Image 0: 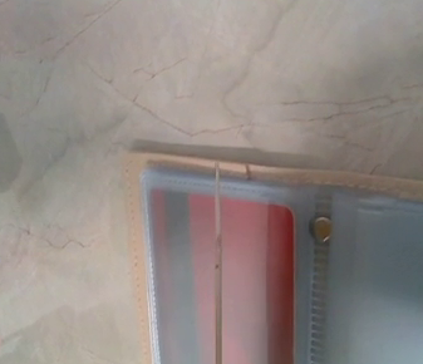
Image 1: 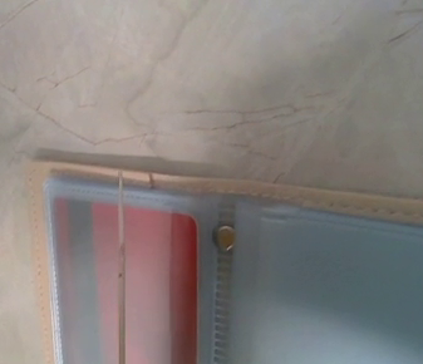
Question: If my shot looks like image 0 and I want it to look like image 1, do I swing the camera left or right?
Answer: right

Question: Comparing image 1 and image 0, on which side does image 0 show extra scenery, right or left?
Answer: left

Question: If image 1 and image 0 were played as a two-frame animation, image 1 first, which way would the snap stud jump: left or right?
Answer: right

